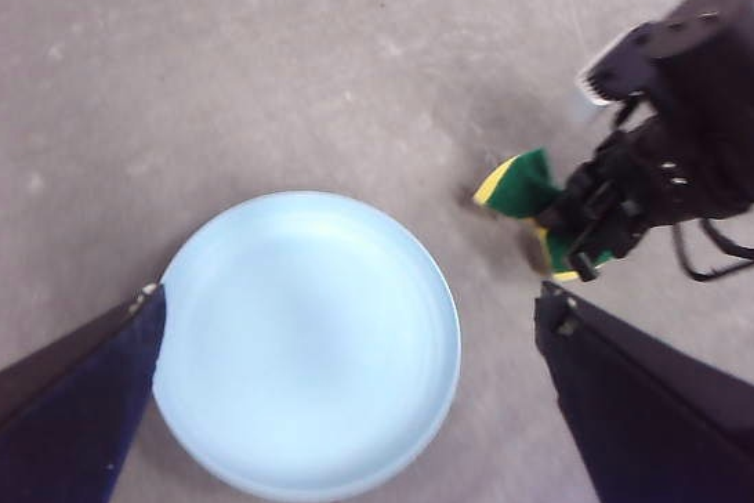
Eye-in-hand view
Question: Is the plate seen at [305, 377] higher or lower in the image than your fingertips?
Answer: lower

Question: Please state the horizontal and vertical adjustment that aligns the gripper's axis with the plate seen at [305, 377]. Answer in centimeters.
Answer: left: 3.0 centimeters, down: 19.5 centimeters

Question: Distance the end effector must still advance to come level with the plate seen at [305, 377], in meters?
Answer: 0.224 meters

